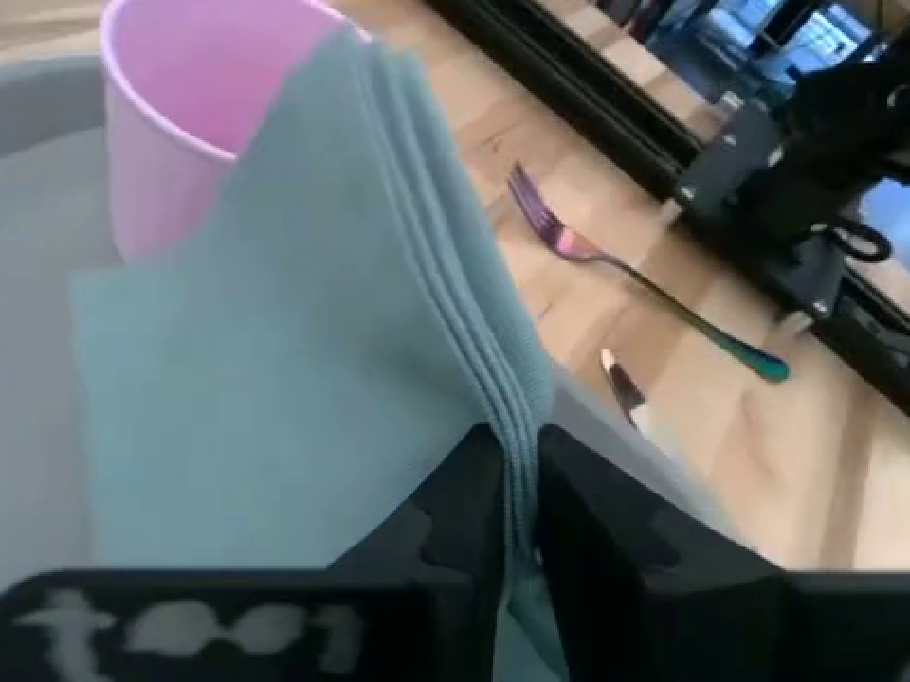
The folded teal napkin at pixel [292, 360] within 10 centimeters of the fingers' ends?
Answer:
Yes
